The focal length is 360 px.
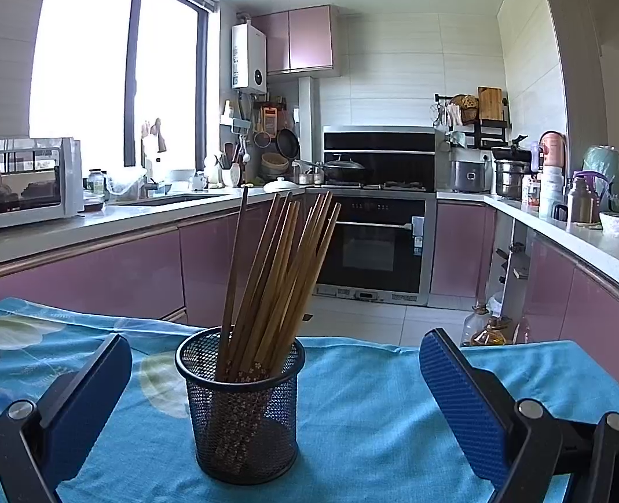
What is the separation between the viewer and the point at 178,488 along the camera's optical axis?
7.94 inches

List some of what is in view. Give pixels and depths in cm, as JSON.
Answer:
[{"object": "holder", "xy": [238, 410], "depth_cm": 19.9}, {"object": "chopsticks", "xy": [277, 276], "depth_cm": 27.2}]

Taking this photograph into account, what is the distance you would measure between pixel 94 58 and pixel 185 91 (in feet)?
2.759

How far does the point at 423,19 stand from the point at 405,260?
195.7cm

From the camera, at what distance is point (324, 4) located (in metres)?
2.318

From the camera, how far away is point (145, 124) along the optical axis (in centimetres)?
142.0

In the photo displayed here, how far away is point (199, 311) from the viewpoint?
135.0 centimetres

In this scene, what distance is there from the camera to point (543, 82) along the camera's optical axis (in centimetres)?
149.9

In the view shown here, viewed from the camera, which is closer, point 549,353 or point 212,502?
point 212,502

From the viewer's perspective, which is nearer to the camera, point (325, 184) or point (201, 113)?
point (201, 113)

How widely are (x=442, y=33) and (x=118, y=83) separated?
2.427m

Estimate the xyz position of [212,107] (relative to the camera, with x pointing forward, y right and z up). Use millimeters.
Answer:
(2291, -666, 1011)

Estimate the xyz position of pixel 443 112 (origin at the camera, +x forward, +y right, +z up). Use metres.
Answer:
(2.475, 1.065, 1.061)

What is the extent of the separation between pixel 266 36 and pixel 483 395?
305.4 centimetres

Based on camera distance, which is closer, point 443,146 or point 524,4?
point 524,4

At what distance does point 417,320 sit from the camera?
7.059 ft

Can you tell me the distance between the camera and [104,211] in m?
1.094

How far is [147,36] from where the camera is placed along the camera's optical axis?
1.678 m
